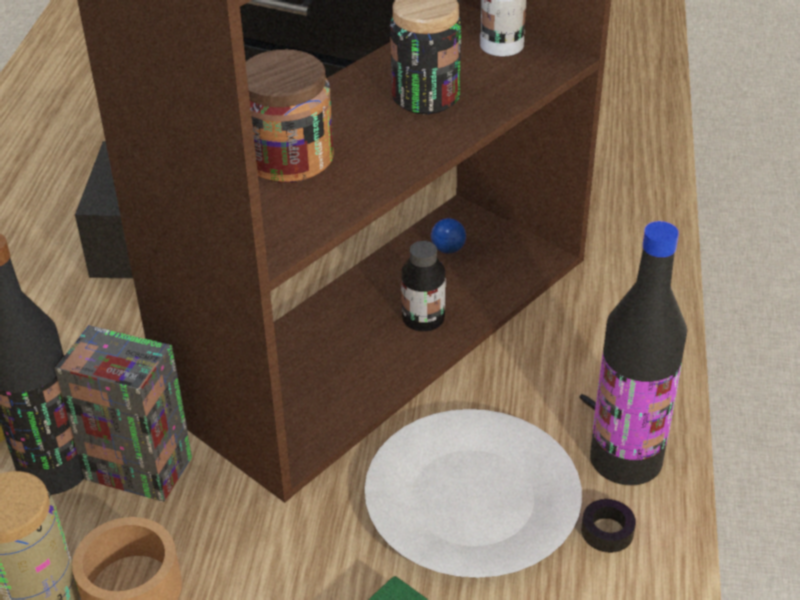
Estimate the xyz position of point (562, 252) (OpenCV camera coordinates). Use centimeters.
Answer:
(20.0, -5.8, 156.8)

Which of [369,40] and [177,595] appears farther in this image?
[369,40]

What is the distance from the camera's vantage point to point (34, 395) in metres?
1.213

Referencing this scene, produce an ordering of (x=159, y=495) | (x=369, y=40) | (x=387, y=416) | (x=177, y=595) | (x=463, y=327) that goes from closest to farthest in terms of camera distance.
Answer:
(x=177, y=595), (x=159, y=495), (x=387, y=416), (x=463, y=327), (x=369, y=40)

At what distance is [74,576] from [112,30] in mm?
494

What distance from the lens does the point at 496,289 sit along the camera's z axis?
151.8cm

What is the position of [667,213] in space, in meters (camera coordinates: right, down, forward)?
(0.344, -0.111, 1.641)

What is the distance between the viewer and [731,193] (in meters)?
2.858

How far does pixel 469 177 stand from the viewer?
1624mm

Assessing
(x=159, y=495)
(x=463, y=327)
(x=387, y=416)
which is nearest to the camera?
(x=159, y=495)

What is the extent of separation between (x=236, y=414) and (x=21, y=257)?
0.481 m

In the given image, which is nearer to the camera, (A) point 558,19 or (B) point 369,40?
(A) point 558,19

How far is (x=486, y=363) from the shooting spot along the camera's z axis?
1440mm

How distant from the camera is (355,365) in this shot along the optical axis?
56.10 inches

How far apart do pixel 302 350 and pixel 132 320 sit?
0.706 feet

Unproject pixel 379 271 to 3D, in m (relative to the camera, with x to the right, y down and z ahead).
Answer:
(-0.025, -0.035, 1.546)

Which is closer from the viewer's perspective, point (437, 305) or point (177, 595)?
point (177, 595)

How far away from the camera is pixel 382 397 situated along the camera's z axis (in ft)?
4.552

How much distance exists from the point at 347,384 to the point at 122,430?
10.62 inches

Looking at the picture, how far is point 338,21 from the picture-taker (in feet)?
5.156

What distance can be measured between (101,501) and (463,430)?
38.0cm

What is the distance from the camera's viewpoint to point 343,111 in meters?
1.308

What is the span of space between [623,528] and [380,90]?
0.510 m
